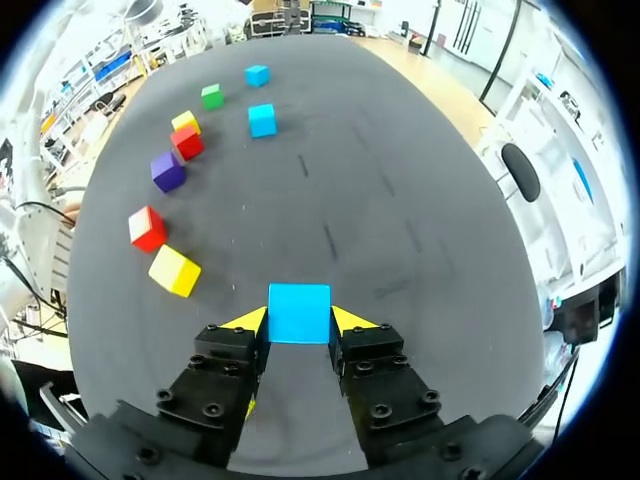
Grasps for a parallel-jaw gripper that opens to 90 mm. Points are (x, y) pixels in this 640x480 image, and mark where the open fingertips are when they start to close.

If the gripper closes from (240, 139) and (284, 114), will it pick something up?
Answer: Yes

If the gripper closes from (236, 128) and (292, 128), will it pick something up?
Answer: Yes

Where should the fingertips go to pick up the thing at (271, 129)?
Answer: [[243, 129], [283, 122]]

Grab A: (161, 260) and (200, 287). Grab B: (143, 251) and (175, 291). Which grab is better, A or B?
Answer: A

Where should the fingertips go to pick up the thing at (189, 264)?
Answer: [[164, 308], [197, 238]]

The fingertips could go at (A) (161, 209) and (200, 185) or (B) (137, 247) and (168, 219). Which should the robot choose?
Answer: B

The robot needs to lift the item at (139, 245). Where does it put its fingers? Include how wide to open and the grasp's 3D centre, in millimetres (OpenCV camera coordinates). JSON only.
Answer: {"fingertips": [[132, 252], [173, 211]], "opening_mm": 66, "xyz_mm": [-160, 0, 177]}

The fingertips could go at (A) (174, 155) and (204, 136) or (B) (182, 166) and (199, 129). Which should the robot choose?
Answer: A

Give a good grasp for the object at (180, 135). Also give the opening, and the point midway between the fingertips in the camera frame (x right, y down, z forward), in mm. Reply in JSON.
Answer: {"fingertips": [[163, 151], [218, 141]], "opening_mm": 85, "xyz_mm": [-150, -110, 225]}

